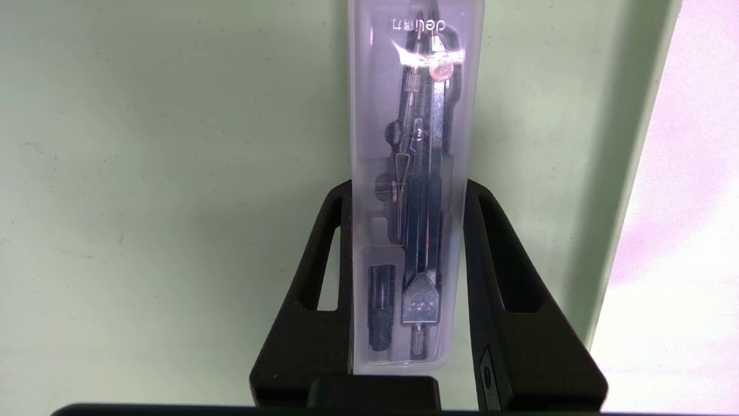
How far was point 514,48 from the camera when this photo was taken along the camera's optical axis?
0.369ft

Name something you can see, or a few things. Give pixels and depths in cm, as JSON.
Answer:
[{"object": "translucent case", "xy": [413, 190], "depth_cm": 14.5}]

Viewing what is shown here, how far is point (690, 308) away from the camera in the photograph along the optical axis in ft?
0.47

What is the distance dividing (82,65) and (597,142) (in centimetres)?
16.7

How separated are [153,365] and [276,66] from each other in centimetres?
13.6

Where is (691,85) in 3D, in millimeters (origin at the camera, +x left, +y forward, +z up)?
(-100, 116, 39)

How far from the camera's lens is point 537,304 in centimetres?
10.0

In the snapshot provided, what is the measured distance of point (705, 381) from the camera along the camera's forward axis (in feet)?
0.51

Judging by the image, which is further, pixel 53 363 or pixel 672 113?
pixel 53 363

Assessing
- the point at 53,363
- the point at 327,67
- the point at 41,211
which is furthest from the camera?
the point at 53,363

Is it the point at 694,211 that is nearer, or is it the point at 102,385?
the point at 694,211

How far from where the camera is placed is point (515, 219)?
13.1 centimetres

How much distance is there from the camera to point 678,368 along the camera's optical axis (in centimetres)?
15.3

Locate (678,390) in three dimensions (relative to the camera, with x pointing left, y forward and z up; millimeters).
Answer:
(-129, 156, -76)

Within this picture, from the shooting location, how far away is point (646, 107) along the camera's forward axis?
115 mm

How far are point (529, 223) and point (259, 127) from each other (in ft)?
0.32

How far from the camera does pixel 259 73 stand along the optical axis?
11.8 cm

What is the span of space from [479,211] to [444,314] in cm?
5.5
